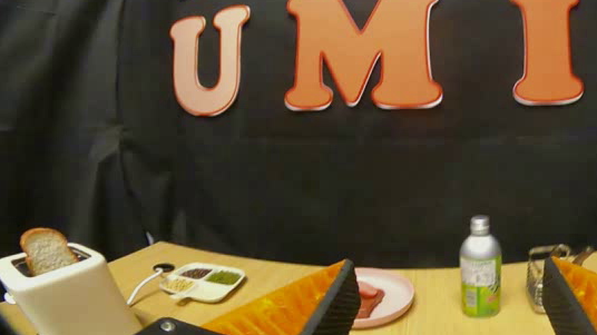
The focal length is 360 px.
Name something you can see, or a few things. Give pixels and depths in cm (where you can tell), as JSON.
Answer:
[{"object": "pink plate", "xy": [391, 301], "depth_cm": 55.7}, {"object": "white toaster", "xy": [66, 306]}, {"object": "green-labelled bottle", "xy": [480, 267], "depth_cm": 42.5}, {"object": "divided dish", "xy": [204, 281], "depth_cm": 68.6}]

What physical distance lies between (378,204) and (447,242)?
0.603 ft

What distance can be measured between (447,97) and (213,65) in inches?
25.14

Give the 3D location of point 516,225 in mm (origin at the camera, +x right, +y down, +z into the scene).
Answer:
(452, 160, 679)

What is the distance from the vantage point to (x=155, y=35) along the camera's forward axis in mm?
1086

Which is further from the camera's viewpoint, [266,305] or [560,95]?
[560,95]

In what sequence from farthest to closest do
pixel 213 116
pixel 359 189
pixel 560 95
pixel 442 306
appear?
pixel 213 116, pixel 359 189, pixel 560 95, pixel 442 306

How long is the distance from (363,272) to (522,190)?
0.386 m

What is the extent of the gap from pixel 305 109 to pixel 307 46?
170 millimetres

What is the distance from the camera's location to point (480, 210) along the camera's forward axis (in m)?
0.709

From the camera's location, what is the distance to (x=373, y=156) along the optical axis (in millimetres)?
796

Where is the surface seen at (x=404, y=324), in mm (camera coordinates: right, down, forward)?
(131, 272, 488)

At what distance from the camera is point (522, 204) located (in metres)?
0.665

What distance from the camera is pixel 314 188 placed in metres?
0.883

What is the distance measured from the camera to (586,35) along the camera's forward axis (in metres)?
0.537

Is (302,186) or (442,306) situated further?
(302,186)

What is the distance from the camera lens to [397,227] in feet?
2.636

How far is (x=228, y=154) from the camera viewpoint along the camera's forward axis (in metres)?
0.991
